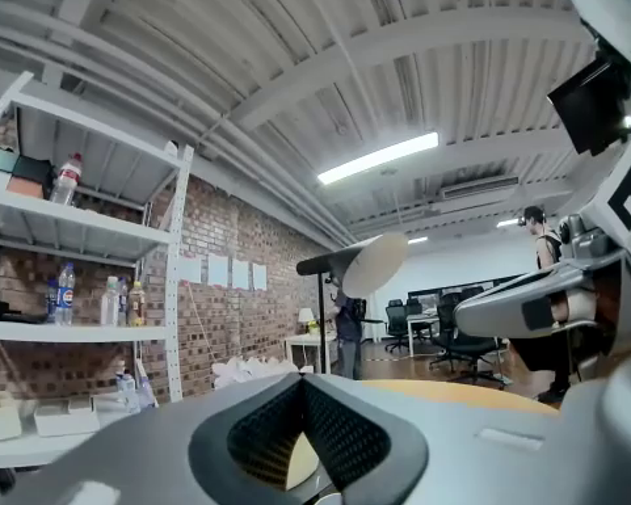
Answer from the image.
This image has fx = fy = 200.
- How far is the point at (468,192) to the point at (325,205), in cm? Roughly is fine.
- Around 232 centimeters, point to point.
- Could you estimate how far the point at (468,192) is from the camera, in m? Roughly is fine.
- Roughly 2.75 meters from the viewpoint.
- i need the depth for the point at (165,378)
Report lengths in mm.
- The point at (165,378) sits about 959 millimeters away.
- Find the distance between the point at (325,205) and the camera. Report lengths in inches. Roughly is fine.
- Around 122 inches.
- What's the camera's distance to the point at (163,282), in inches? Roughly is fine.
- Somewhere near 45 inches.
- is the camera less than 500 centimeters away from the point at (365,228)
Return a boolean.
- true
